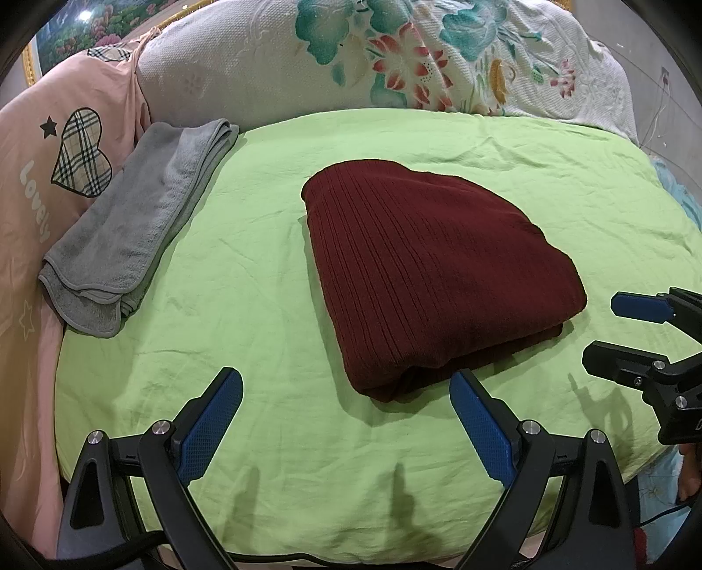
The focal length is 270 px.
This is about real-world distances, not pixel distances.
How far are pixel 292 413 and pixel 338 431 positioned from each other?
41 millimetres

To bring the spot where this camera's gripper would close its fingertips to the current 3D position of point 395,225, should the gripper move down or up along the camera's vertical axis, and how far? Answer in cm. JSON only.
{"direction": "up", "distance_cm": 9.1}

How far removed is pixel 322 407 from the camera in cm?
20.6

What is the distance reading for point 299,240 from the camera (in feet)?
1.076

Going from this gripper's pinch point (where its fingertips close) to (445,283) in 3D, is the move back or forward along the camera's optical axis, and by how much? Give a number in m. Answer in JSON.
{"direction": "forward", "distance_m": 0.044}

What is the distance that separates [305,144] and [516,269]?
1.406 ft

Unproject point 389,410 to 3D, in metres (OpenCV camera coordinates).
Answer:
(0.034, 0.090, 0.198)

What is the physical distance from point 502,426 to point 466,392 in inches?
1.04

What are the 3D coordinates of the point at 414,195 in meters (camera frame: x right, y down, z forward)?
(0.065, -0.096, 0.242)

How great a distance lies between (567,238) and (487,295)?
0.807ft

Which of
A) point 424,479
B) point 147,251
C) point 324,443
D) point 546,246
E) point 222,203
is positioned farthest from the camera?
point 222,203

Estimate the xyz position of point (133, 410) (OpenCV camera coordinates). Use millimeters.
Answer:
(-229, 123, 204)

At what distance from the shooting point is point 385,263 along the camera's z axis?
0.191m

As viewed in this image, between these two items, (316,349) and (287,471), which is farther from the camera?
(316,349)

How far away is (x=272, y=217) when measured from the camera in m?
0.361

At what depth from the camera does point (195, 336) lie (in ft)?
0.853

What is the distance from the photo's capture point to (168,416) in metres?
0.205

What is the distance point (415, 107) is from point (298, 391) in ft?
2.040

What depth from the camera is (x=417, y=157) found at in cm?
40.6

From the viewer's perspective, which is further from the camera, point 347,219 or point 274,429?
point 347,219

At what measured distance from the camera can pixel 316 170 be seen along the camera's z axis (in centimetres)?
41.0

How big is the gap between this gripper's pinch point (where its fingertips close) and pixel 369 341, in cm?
4.4

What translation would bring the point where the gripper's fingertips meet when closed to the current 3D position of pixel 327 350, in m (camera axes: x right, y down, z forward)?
(-0.017, 0.014, 0.106)

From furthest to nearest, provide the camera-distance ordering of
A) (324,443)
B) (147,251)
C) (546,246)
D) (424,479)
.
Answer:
(147,251), (546,246), (324,443), (424,479)

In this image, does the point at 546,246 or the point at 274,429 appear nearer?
the point at 274,429

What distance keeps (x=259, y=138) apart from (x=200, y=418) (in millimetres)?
574

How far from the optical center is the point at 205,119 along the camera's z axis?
48.1 cm
